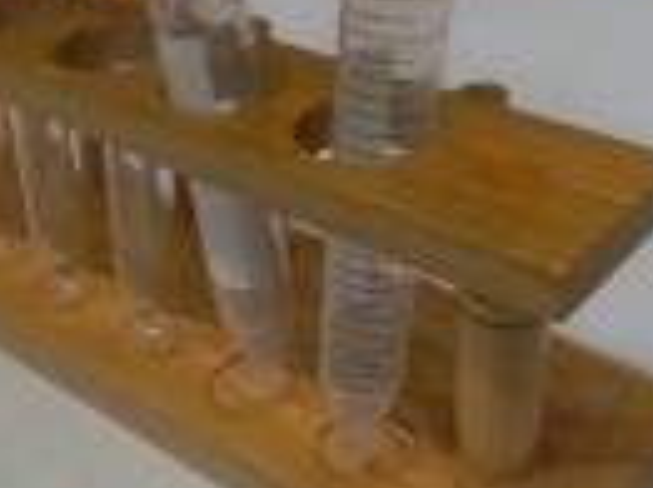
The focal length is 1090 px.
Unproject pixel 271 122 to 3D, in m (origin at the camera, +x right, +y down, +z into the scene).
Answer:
(-0.009, -0.019, 0.175)

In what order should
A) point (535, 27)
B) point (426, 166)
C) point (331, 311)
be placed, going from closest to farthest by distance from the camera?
point (426, 166), point (331, 311), point (535, 27)

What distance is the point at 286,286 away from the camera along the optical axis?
21.2cm

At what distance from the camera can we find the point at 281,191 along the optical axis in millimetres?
166

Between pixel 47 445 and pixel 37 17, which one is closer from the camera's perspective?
pixel 37 17

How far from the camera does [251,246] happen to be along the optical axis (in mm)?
198

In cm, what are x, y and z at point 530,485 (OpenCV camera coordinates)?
(3.5, 4.2, 18.6)

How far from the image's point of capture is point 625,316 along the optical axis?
0.860ft

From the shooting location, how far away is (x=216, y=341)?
0.239 meters

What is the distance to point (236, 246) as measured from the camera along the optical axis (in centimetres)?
19.8

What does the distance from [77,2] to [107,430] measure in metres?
0.093

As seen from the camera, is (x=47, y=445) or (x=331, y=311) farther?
(x=47, y=445)

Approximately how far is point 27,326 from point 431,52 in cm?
13.3

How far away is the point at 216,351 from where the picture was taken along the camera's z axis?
23.7 cm

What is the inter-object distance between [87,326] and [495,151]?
12.2 centimetres

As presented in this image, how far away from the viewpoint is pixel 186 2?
17.3cm

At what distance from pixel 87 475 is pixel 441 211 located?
118mm
